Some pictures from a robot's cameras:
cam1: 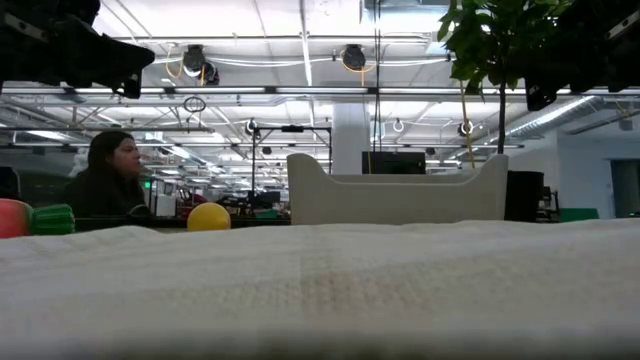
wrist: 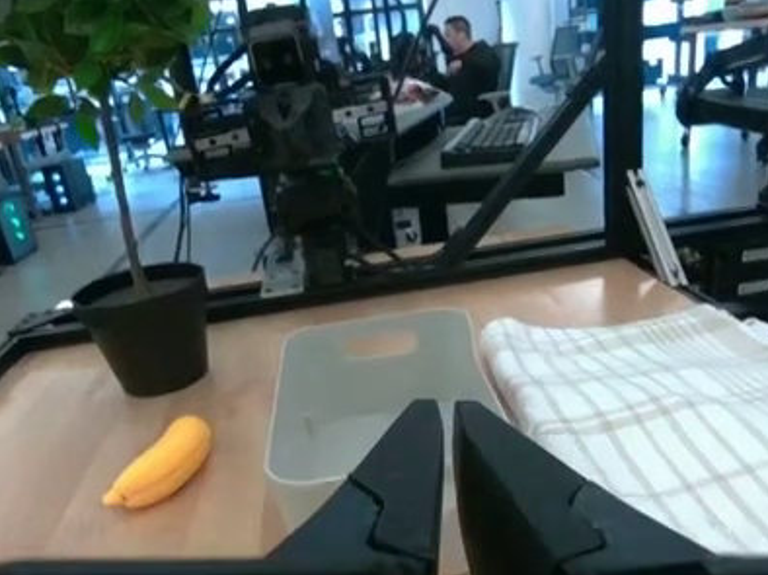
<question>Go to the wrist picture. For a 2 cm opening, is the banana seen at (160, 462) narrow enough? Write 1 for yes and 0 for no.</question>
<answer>0</answer>
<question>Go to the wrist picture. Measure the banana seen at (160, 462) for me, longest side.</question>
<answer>Approximately 8.3 cm</answer>
